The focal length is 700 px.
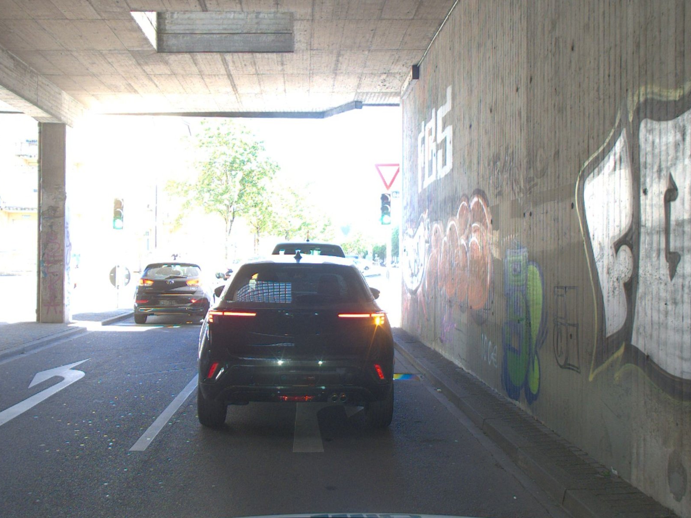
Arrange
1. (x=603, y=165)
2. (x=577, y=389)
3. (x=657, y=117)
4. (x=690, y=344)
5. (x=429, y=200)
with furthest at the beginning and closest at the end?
(x=429, y=200)
(x=577, y=389)
(x=603, y=165)
(x=657, y=117)
(x=690, y=344)

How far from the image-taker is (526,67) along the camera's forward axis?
6928 mm

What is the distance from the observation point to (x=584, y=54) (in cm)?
554

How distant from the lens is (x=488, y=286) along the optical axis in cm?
832

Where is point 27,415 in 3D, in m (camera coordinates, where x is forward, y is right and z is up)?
(6.59, -3.03, -1.43)

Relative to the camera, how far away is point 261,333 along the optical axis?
227 inches

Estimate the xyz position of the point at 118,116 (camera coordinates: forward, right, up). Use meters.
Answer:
(16.49, -5.42, 3.25)

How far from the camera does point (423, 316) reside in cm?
1263

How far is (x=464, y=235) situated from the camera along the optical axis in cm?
952

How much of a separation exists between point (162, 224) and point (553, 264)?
57.0 meters

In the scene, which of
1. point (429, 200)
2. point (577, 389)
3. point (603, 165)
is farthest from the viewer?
point (429, 200)

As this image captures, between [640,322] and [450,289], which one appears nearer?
[640,322]

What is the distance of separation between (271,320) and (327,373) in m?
0.62

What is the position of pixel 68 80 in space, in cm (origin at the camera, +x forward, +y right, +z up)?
(1334, -536, 329)

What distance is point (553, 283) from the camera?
6.19 m

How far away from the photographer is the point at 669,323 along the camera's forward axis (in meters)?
4.25

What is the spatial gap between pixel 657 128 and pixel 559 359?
2306 mm

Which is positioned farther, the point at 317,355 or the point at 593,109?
the point at 317,355

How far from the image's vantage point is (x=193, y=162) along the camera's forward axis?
55.9 meters

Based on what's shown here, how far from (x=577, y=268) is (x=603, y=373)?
870mm

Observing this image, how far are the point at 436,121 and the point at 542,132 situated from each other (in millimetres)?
5086

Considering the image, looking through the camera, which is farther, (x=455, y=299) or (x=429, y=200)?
(x=429, y=200)

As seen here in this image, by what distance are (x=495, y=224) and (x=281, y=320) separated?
3266 millimetres
